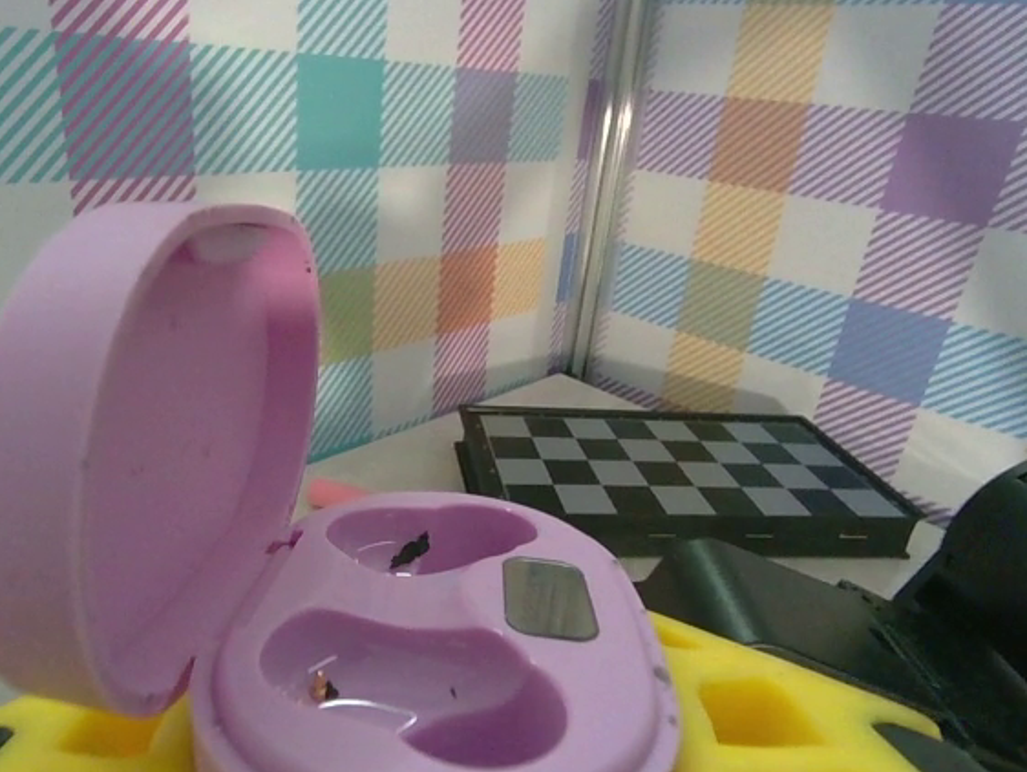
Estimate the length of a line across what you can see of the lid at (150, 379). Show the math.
Real span ≈ 3.9 cm
Endpoints: (70, 700), (194, 205)
Span in the image = √((194 − 70)² + (700 − 205)²) = 510 px
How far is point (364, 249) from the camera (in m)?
0.65
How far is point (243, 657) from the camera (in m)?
0.06
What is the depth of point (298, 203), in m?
0.59
